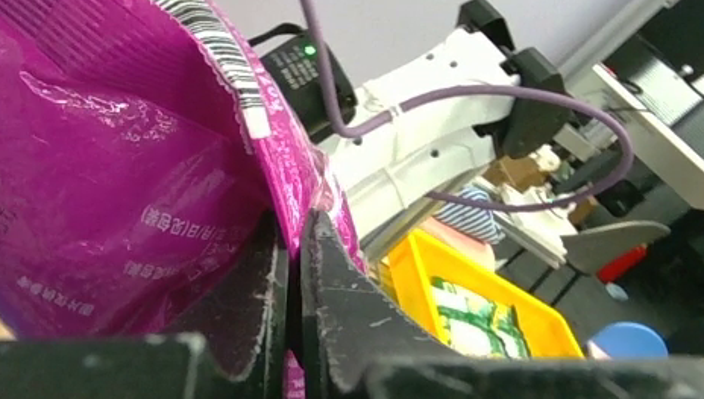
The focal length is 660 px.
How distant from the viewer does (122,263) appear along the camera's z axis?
0.118 meters

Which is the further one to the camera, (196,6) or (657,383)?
(196,6)

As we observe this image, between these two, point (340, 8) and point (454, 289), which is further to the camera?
point (454, 289)

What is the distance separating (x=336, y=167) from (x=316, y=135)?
40 mm

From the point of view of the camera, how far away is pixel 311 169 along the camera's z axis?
0.125 metres

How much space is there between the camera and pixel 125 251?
0.387ft

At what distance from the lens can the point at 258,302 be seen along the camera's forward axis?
0.092m

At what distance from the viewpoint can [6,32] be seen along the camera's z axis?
10.6cm

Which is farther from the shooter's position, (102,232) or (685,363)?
(102,232)

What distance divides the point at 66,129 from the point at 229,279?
0.040 meters

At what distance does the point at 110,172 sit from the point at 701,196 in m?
1.084

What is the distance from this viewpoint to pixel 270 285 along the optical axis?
0.099 m

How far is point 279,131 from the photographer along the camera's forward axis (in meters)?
0.116

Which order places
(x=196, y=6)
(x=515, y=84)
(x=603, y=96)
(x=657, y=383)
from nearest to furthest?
(x=657, y=383)
(x=196, y=6)
(x=515, y=84)
(x=603, y=96)

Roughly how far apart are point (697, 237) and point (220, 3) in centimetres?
447.7

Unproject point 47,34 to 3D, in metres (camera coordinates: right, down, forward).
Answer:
(-0.053, -0.028, 0.107)

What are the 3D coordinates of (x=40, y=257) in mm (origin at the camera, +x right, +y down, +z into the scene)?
(-58, 11, 118)

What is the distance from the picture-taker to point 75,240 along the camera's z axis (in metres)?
0.117

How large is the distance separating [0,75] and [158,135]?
0.096 feet

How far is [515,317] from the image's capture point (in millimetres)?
1081

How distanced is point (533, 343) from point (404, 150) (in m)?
0.721

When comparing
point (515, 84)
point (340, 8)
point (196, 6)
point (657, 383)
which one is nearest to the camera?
point (657, 383)

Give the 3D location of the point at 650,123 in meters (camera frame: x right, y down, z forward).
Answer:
(0.434, -0.114, 0.990)
